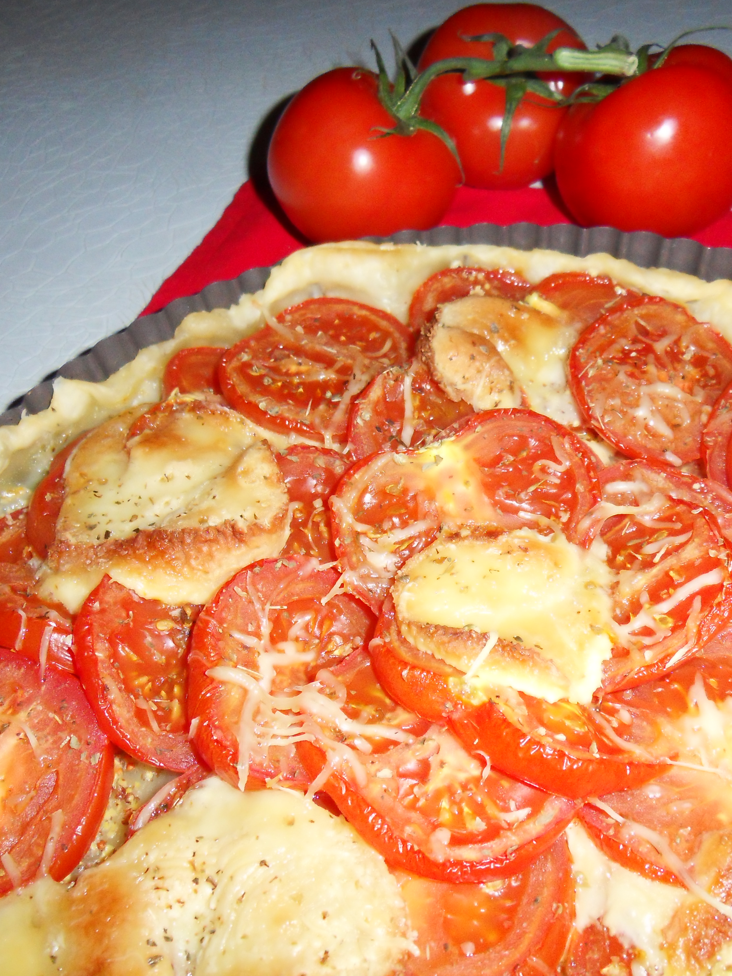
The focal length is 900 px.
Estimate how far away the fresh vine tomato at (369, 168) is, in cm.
30.9
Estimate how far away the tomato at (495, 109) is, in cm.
33.6
